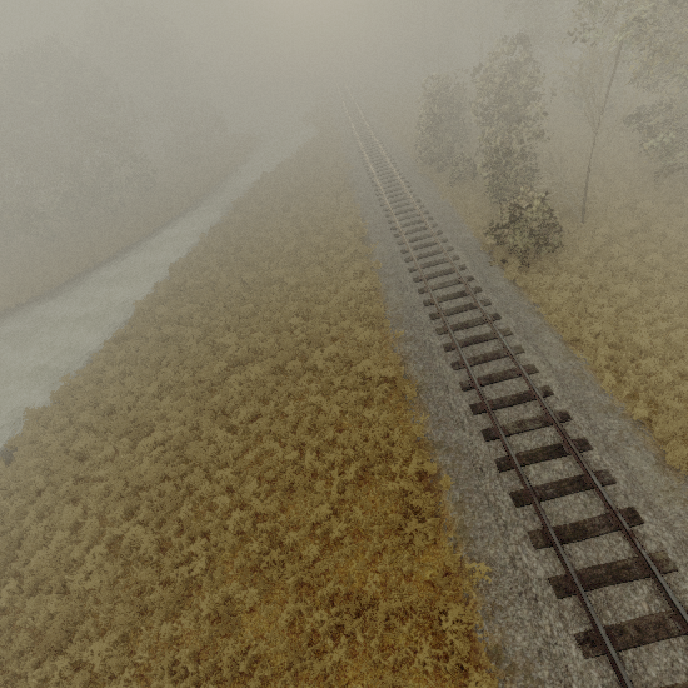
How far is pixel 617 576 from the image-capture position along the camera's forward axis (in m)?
8.27

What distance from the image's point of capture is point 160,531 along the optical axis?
1264cm

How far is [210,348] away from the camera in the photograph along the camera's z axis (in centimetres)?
1920

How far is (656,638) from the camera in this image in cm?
744

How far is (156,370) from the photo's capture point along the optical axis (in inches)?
754

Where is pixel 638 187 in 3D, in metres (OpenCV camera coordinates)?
(16.01, -8.54, 20.73)

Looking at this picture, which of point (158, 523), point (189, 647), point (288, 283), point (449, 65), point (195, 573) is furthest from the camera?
point (449, 65)

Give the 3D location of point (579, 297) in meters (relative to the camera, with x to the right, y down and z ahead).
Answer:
(9.37, -1.88, 15.41)

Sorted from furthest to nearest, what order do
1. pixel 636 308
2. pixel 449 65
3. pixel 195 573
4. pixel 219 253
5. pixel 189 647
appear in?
pixel 449 65
pixel 219 253
pixel 636 308
pixel 195 573
pixel 189 647

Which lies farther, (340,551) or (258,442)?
(258,442)

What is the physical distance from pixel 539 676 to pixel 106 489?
14.1 metres

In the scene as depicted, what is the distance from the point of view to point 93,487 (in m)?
14.4

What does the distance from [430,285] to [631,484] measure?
417 inches

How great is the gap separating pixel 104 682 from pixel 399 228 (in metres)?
21.1

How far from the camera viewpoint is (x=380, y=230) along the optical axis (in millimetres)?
23597

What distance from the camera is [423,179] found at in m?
28.3

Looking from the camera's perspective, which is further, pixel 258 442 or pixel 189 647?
pixel 258 442
